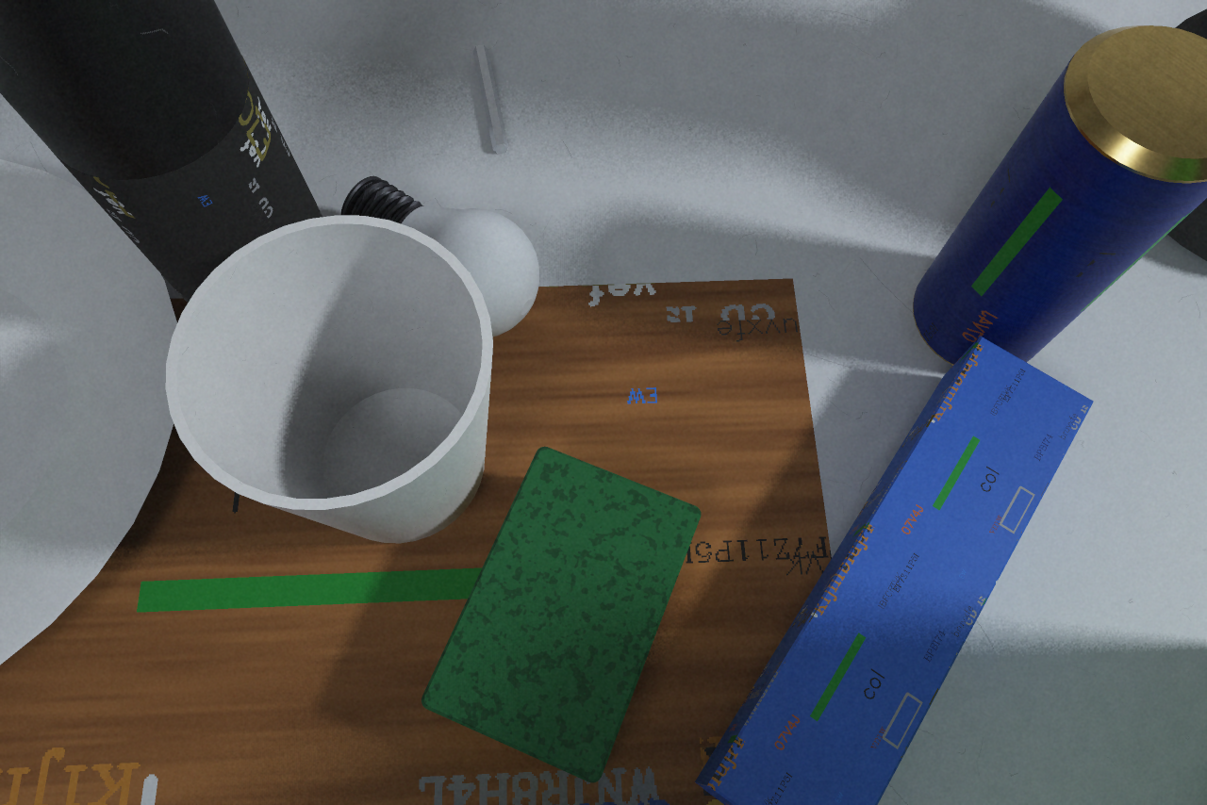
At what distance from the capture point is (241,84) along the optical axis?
0.834 feet

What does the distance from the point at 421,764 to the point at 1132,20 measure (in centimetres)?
45.5

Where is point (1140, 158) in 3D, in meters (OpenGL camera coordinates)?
(0.141, 0.064, -0.232)

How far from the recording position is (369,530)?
0.280 metres

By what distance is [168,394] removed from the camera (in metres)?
0.242

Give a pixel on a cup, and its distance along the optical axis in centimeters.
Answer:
(338, 376), 32.3 centimeters

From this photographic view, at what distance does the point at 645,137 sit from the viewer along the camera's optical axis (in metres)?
0.395

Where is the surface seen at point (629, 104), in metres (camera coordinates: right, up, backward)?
(0.012, 0.135, -0.402)

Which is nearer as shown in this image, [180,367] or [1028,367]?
[180,367]

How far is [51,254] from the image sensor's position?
0.357 m

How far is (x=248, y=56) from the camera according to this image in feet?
1.346

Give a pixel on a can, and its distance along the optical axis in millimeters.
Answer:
(1075, 195), 251 millimeters

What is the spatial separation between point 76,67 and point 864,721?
27.8cm

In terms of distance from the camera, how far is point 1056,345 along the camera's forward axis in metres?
0.358

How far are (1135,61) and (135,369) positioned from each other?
345mm

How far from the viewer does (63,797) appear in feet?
0.961

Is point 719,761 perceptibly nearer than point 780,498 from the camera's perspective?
Yes

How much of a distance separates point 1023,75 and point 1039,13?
40mm
